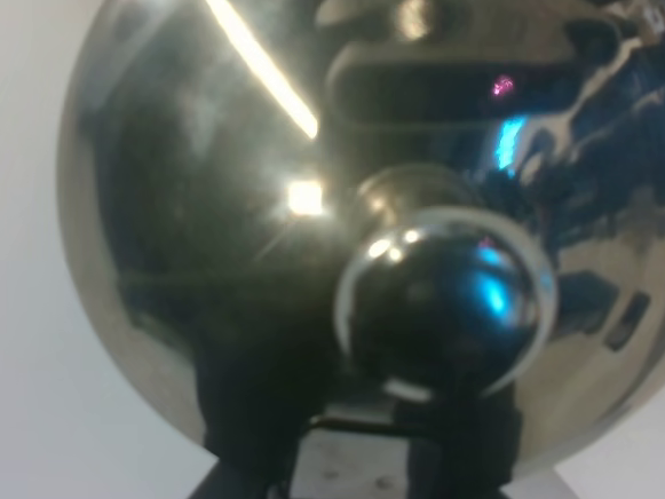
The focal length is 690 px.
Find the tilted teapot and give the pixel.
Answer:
[298,197]

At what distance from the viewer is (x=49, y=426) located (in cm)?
31.6

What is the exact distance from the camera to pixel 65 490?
0.32 m

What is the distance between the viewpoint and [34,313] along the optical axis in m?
0.31

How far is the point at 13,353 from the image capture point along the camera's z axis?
0.31m

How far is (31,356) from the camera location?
1.027 feet

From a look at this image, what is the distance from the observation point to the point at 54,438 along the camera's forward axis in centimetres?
31.6

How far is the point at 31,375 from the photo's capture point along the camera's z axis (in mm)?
314
